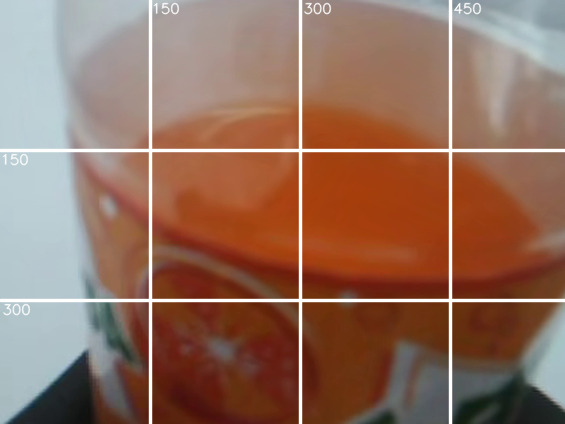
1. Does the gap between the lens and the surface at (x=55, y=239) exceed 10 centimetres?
Yes
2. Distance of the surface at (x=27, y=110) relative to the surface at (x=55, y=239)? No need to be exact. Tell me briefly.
That's roughly 12 centimetres.
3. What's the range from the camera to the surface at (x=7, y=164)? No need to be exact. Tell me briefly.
It's 34 centimetres away.
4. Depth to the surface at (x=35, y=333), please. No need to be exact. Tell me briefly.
The camera is 25 centimetres from the surface at (x=35, y=333).
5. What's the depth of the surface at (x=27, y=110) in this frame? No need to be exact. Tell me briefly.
Maybe 38 centimetres.
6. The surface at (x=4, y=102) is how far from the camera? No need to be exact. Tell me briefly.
About 39 centimetres.
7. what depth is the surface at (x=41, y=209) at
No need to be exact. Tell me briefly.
Close to 31 centimetres.
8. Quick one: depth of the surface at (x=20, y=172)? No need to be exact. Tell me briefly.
The camera is 33 centimetres from the surface at (x=20, y=172).
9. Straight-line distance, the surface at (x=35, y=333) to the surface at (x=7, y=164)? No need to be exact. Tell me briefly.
Close to 12 centimetres.
